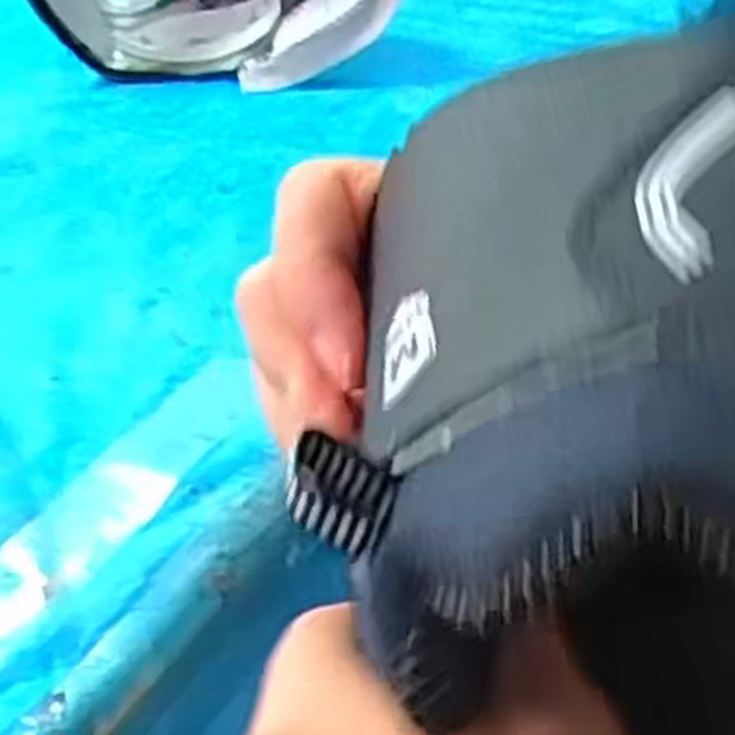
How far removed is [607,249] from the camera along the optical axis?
0.175 metres

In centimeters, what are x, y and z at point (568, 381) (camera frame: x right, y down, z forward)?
(2.9, 0.2, 16.4)

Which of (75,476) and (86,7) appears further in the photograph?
(86,7)

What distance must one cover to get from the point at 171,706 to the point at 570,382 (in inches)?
12.67

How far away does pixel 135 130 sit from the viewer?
79.8cm

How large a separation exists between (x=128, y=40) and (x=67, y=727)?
60.4cm

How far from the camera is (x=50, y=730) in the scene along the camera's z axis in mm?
401

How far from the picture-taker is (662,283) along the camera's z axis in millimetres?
165

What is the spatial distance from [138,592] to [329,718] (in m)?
0.262

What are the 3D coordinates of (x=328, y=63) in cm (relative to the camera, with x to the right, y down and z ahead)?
(-2.3, -20.3, 80.5)

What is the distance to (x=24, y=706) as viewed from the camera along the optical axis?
413 mm

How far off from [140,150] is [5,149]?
0.084 meters

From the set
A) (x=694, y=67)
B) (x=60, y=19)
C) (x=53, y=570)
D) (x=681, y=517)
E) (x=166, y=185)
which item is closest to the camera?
(x=681, y=517)

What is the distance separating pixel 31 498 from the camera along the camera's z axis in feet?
1.653

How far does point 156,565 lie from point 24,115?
465 mm

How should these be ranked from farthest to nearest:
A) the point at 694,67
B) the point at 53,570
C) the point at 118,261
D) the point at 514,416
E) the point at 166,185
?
the point at 166,185, the point at 118,261, the point at 53,570, the point at 694,67, the point at 514,416

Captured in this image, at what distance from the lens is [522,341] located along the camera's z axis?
169mm

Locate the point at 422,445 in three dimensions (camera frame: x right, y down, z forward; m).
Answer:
(0.008, 0.012, 0.172)

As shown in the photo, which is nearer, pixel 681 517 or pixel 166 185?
pixel 681 517

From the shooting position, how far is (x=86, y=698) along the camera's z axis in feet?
1.350

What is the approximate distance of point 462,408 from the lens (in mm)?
169

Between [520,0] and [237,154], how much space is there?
1.012ft

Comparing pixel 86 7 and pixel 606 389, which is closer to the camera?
pixel 606 389
